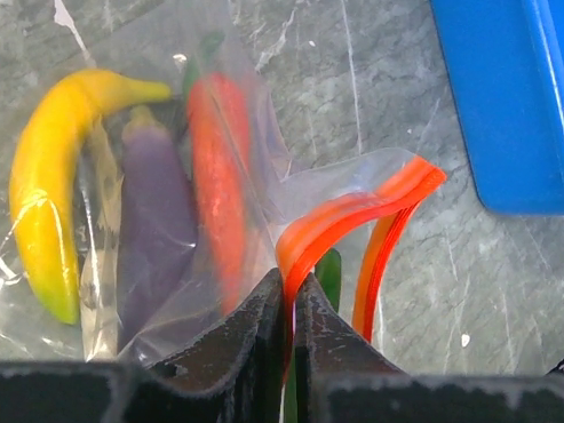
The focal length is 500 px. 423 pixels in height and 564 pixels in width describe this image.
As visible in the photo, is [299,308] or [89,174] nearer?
[299,308]

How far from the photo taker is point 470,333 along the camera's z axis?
40.5 cm

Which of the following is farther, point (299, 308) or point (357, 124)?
point (357, 124)

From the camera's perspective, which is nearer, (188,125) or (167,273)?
(167,273)

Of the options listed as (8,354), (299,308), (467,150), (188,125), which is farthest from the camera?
(467,150)

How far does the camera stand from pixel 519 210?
388mm

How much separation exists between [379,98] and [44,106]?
248 mm

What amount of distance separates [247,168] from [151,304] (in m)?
0.113

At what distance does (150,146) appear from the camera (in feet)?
1.057

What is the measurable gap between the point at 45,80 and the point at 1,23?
4.3 cm

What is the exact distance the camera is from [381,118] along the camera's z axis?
1.333ft

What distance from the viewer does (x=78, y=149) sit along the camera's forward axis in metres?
0.297

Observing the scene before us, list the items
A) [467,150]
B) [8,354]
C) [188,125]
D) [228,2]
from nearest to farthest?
[8,354] < [188,125] < [228,2] < [467,150]

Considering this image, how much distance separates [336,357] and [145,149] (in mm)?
265

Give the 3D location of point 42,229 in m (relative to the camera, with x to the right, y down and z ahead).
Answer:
(-0.131, 0.010, 0.278)

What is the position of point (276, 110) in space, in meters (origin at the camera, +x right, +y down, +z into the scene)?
(-0.004, -0.076, 0.376)

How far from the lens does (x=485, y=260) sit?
0.421 meters

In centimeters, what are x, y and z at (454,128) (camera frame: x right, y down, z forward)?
(15.3, -7.3, 43.0)

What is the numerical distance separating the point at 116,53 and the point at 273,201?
147 millimetres

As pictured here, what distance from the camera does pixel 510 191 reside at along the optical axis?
15.03 inches

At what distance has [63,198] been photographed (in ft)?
0.936

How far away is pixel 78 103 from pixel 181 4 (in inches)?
4.57

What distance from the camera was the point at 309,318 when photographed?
10.3cm
